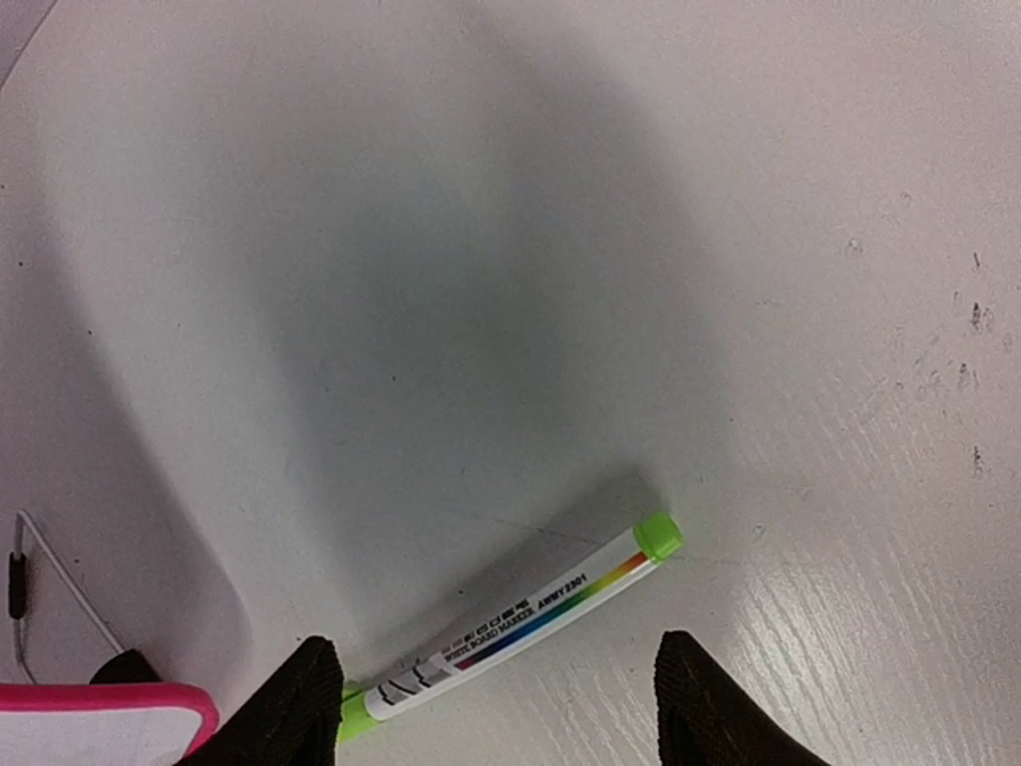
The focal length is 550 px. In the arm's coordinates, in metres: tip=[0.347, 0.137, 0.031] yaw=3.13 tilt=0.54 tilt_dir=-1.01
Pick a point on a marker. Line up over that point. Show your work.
Marker: pixel (629, 557)
Spot straight below the gripper: (543, 607)
Gap right in the image ≈ 0.019 m
Gap up in the image ≈ 0.014 m
Image right, in the arm's axes = (cos(yaw), sin(yaw)) = (cos(3.13), sin(3.13)) = (-1.000, 0.012)
Image up, in the arm's axes = (-sin(yaw), cos(yaw)) = (-0.012, -1.000)
Move = gap right × image right + gap up × image up = 0.019 × (-1.000, 0.012) + 0.014 × (-0.012, -1.000) = (-0.019, -0.014) m
Target = tip + move = (0.347, 0.137) + (-0.019, -0.014) = (0.328, 0.123) m
Length of the move = √((-0.019)² + (-0.014)²) = 0.024 m
Lined up before the move (within 0.02 m)? 0.024 ≥ 0.02, so no
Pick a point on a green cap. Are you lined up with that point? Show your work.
Green cap: pixel (658, 535)
Spot straight below the gripper: (543, 607)
Gap right in the image ≈ 0.025 m
Gap up in the image ≈ 0.018 m
Image right, in the arm's axes = (cos(yaw), sin(yaw)) = (cos(3.13), sin(3.13)) = (-1.000, 0.012)
Image up, in the arm's axes = (-sin(yaw), cos(yaw)) = (-0.012, -1.000)
Move = gap right × image right + gap up × image up = 0.025 × (-1.000, 0.012) + 0.018 × (-0.012, -1.000) = (-0.025, -0.018) m
Target = tip + move = (0.347, 0.137) + (-0.025, -0.018) = (0.322, 0.119) m
Length of the move = √((-0.025)² + (-0.018)²) = 0.031 m
Lined up (within 0.02 m)? 0.031 ≥ 0.02, so no
